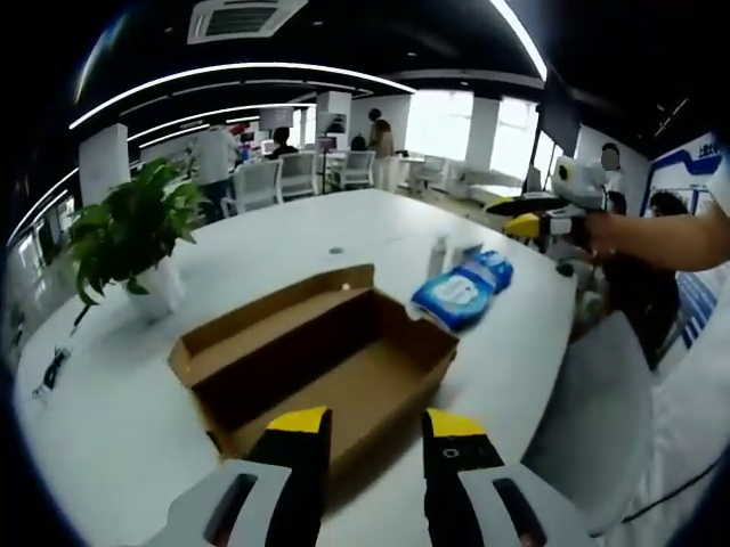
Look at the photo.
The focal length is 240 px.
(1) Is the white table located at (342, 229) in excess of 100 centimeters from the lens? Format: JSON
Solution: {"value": false}
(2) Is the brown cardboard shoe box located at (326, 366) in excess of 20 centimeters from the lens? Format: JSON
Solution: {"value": true}
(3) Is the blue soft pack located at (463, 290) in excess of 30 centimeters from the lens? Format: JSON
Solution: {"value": true}
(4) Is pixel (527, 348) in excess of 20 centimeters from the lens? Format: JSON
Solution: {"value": true}
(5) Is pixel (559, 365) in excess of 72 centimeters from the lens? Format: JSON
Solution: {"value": false}
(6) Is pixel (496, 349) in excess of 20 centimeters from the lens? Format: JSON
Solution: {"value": true}
